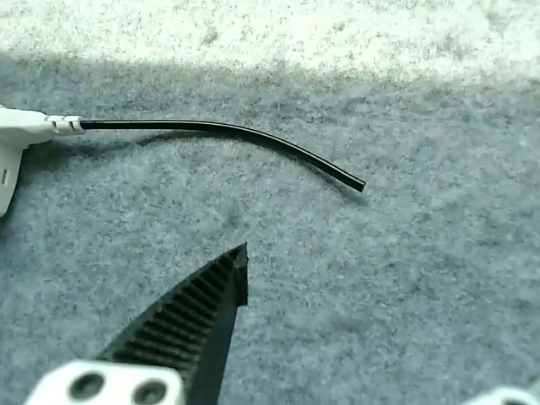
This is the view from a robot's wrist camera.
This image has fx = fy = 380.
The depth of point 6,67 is 7.8 in.
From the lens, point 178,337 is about 3.5 in away.
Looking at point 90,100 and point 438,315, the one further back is point 90,100.
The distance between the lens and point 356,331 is 5.7 in.
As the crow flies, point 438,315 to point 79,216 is 6.1 in.
